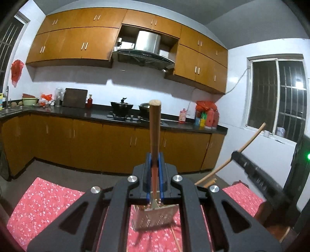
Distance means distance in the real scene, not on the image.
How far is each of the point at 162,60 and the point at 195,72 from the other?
592 millimetres

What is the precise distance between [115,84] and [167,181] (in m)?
1.889

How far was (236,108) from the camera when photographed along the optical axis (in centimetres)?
167.5

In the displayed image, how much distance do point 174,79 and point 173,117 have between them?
65.0 centimetres

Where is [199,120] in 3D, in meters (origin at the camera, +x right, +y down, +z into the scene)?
(0.825, -0.117, 2.048)

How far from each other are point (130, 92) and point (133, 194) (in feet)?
6.160

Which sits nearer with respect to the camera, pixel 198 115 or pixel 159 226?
pixel 159 226

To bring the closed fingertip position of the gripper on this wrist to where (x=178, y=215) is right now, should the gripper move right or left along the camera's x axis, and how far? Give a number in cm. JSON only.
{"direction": "right", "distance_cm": 9.5}

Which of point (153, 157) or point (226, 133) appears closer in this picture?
point (153, 157)

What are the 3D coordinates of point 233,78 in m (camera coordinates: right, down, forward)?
(1.443, -0.873, 1.702)

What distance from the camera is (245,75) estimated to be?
4.711ft

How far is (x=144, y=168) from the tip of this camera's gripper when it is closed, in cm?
3.9

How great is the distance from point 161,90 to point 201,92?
849 mm

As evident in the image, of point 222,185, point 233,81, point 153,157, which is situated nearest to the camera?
point 153,157

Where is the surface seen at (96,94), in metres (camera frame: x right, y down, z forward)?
(-0.906, -0.503, 1.668)

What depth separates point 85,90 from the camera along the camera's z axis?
1575 mm

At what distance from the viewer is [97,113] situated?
4.717 ft

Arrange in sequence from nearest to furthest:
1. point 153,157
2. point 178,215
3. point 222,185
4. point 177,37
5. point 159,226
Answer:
point 153,157, point 159,226, point 178,215, point 177,37, point 222,185

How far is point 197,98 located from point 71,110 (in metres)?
2.176

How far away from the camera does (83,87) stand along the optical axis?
1573mm

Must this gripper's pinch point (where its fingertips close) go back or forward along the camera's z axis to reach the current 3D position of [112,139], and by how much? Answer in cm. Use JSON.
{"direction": "forward", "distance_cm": 120.2}

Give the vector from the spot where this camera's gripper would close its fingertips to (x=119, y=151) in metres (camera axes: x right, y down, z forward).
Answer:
(-0.430, 0.272, 1.259)

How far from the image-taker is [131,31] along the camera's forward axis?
1368 millimetres

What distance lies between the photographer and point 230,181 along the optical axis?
1.541 m

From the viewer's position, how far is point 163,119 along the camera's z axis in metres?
1.957

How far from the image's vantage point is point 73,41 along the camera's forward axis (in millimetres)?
1040

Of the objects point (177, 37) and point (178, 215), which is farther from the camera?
point (177, 37)
